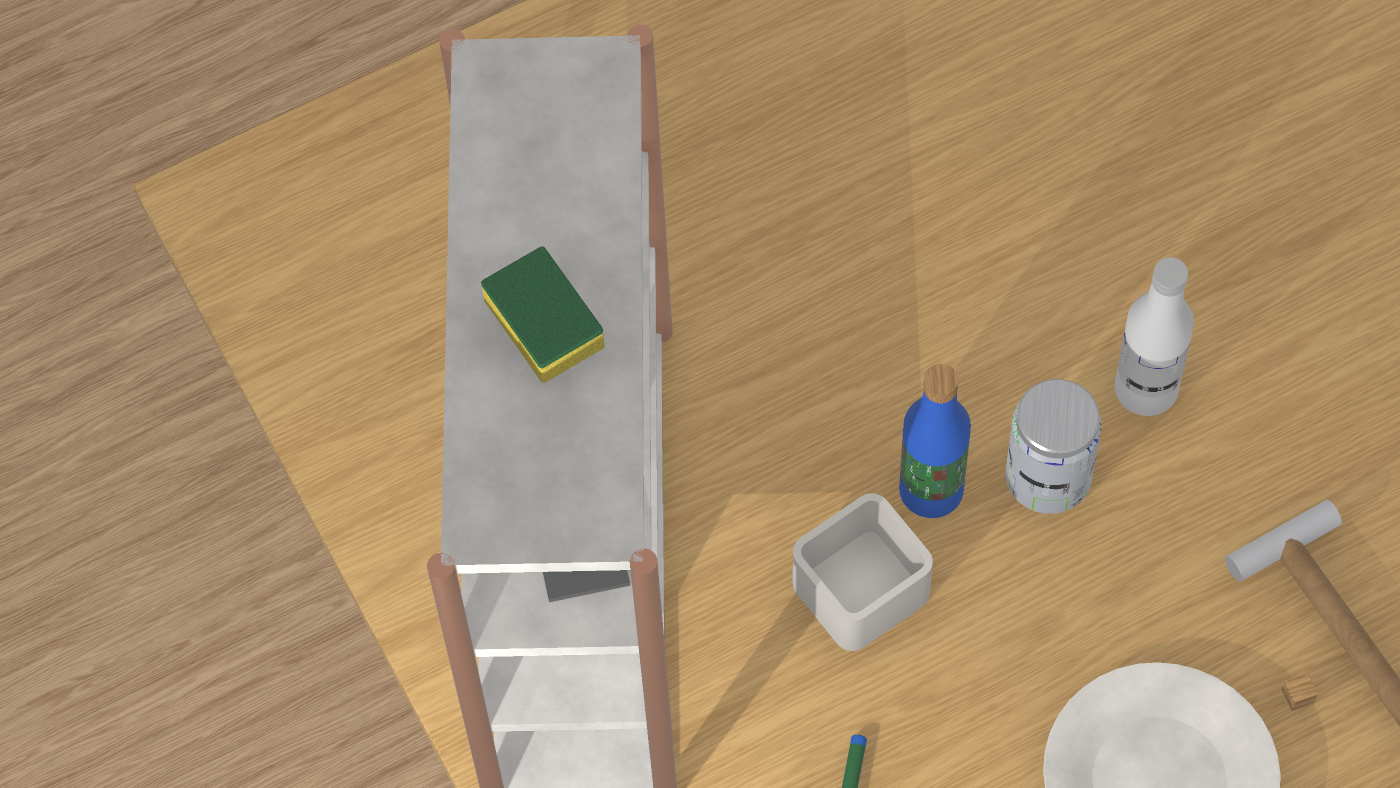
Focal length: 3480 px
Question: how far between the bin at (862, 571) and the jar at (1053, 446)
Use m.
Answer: 0.22 m

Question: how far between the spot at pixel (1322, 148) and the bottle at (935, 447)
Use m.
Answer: 0.57 m

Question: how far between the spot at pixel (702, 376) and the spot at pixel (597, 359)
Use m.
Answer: 0.59 m

